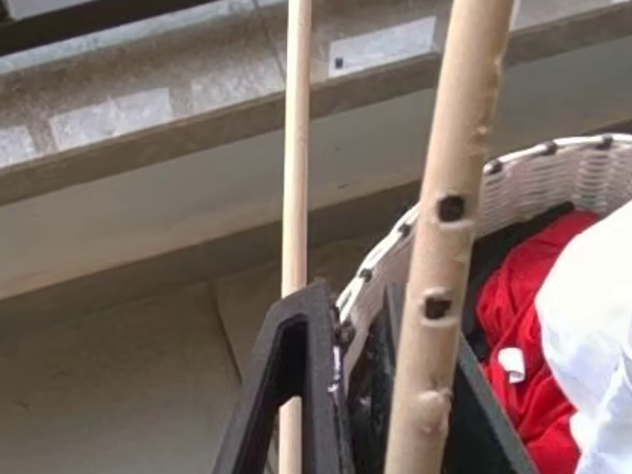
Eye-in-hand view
Q1. Depth reading at the point at 132,242? Give it in centimeters. Answer in a sentence.
A1. I'd say 88.7 centimeters.

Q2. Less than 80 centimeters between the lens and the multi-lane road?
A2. There isn't a multi-lane road in this view.

Q3. how about the point at 260,76, is it farther than 40 centimeters from the camera
A3. Yep.

